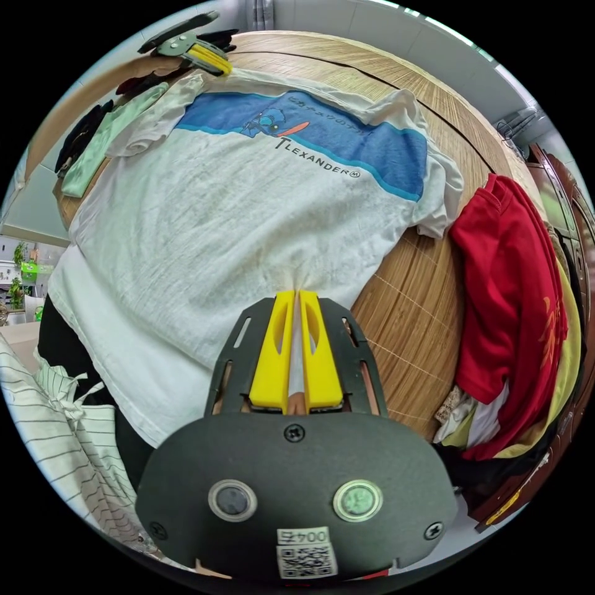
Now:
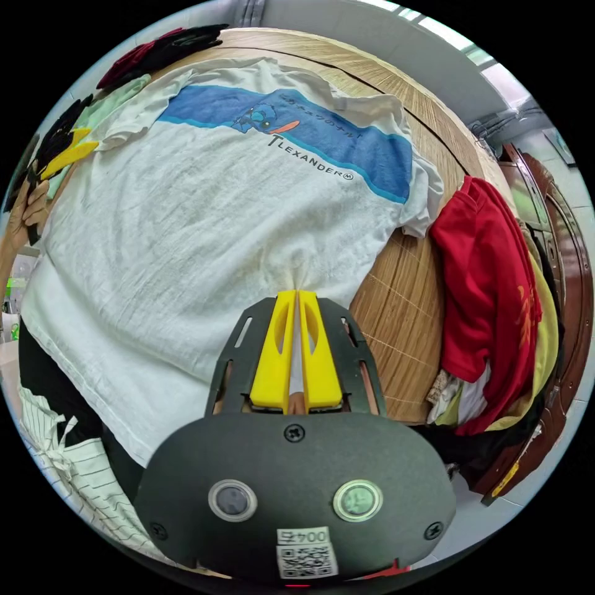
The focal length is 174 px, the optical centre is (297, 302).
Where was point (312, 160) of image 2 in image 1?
[318, 160]
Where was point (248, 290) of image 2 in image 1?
[247, 287]
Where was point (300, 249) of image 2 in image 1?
[301, 249]
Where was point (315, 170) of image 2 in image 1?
[322, 170]
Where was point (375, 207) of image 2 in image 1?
[385, 205]
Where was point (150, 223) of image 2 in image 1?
[166, 223]
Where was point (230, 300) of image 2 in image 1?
[230, 296]
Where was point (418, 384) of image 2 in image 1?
[426, 399]
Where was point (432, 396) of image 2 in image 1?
[441, 414]
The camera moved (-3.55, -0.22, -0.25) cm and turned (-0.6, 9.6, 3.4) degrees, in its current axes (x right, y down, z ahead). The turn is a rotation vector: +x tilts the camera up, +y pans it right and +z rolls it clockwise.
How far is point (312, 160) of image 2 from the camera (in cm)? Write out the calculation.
In image 1: (318, 160)
Lens distortion: too large to triangulate
Estimated depth: about 19.6 cm
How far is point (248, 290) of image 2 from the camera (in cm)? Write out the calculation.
In image 1: (247, 287)
Lens distortion: small
With the camera's turn undone = (247, 287) rotated by (0.6, -9.6, -3.4) degrees = (213, 288)
Parallax in x = 213 - 248 = -35 px
Pixels from centre = 213 - 297 = -84 px
Depth = (focal length * move right - pixels from centre * move ahead) / parallax = (174 * (-3.55) - (-84) * (-0.25)) / (-35) = (-617.7 - 21) / (-35) = -638.7 / (-35) = 18.2 cm
